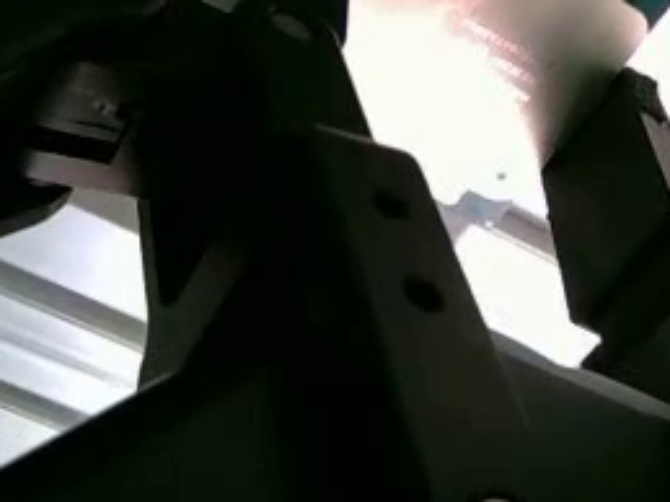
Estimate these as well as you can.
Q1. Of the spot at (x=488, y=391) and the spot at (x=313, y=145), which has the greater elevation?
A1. the spot at (x=488, y=391)

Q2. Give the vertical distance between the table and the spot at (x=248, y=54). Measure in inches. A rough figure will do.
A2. 4 inches

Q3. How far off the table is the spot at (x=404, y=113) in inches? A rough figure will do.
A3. 2 inches

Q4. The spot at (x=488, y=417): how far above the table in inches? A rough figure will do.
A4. 5 inches

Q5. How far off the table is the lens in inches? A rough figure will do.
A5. 7 inches

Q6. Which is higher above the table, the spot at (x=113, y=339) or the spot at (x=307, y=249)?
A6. the spot at (x=307, y=249)

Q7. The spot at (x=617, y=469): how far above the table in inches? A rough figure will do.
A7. 5 inches

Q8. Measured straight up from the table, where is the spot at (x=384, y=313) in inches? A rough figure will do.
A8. 5 inches

